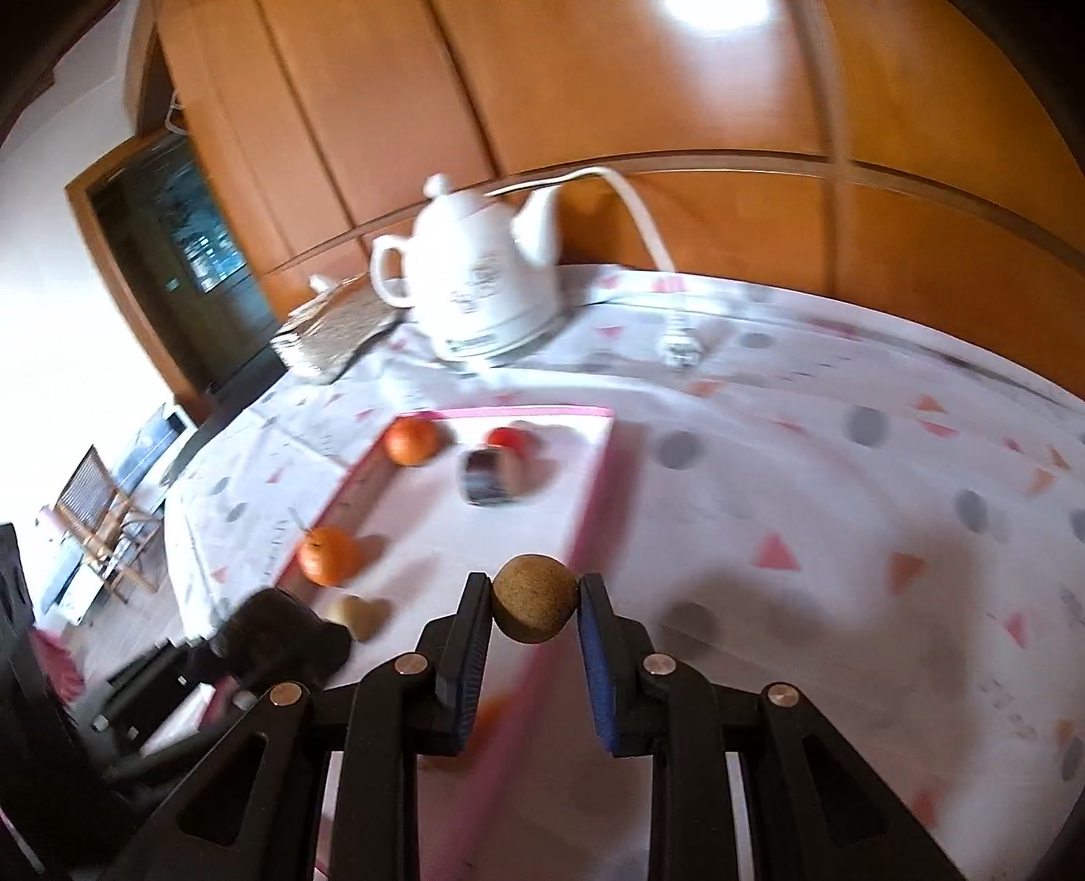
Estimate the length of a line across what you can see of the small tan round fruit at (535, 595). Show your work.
True size ≈ 2.5 cm
Endpoints: (535, 554), (535, 642)
Size in pixels = 642 - 554 = 88 px
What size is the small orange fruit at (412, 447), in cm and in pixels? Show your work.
True size ≈ 3.8 cm
Endpoints: (412, 416), (412, 465)
Size in pixels = 465 - 416 = 49 px
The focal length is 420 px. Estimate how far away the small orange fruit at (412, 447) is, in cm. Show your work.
Distance from the camera = focal length × true size / size in pixels = 420 × 3.8 / 49 = 32.6 cm
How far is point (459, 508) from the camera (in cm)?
27.3
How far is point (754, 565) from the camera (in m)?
0.187
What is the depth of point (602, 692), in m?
0.076
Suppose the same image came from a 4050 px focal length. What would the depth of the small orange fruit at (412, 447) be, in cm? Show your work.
Distance from the camera = focal length × true size / size in pixels = 4050 × 3.8 / 49 = 314.1 cm
